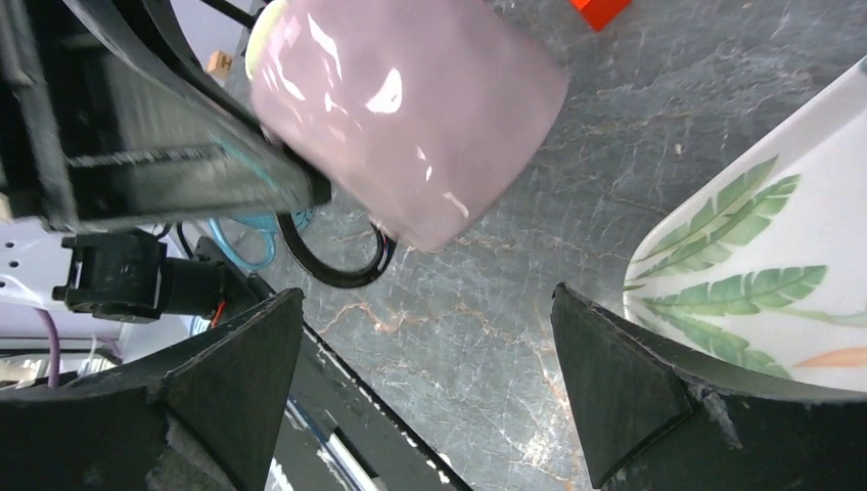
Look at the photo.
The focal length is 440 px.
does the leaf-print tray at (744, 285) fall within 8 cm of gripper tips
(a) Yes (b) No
(b) No

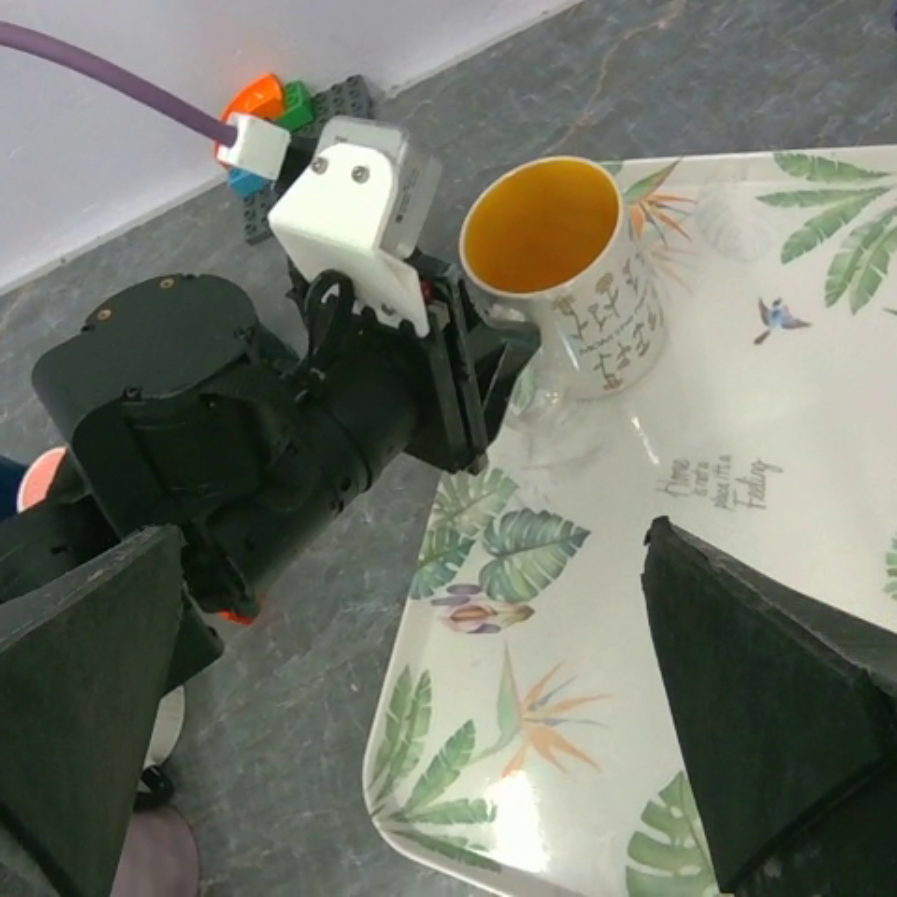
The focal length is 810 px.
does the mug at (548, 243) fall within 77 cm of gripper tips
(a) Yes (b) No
(a) Yes

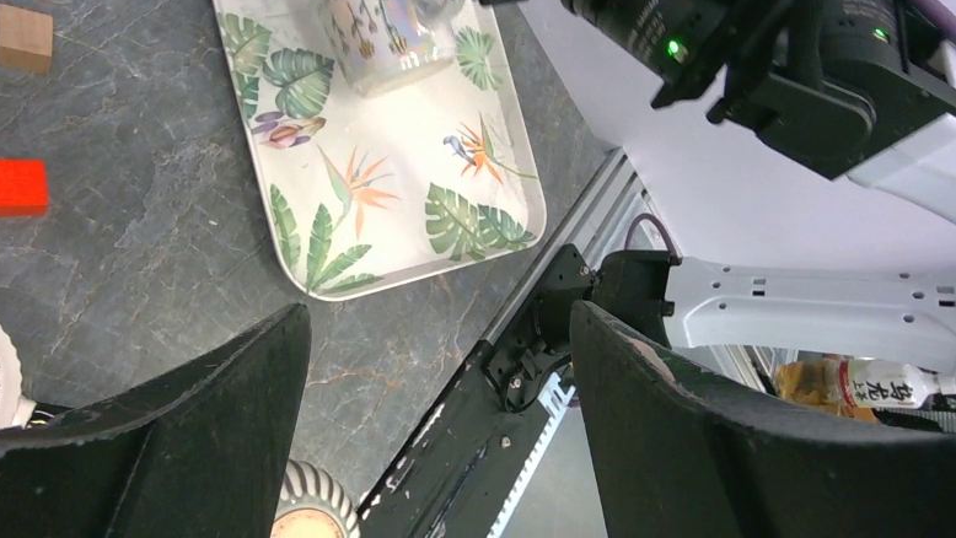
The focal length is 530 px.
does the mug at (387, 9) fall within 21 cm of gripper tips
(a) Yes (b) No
(b) No

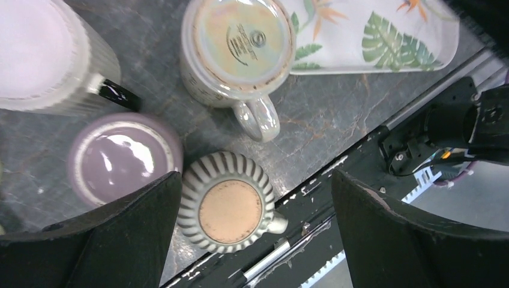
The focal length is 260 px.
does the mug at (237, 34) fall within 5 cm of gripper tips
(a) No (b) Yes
(a) No

